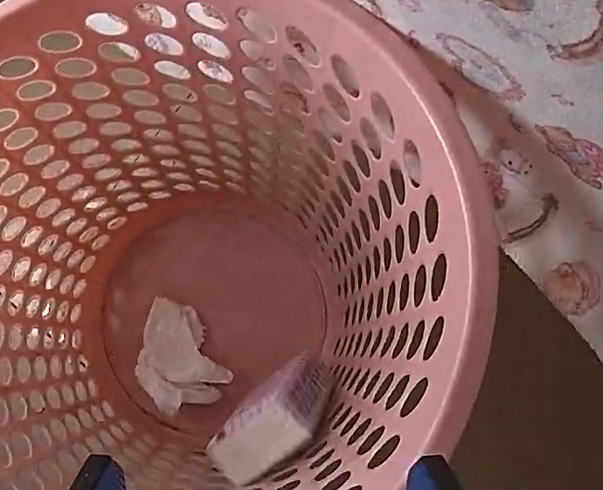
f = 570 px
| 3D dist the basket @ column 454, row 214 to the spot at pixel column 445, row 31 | 2 inches |
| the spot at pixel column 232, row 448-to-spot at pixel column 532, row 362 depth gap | 3 inches |
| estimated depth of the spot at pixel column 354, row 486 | 7 inches |
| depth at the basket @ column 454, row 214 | 7 inches |
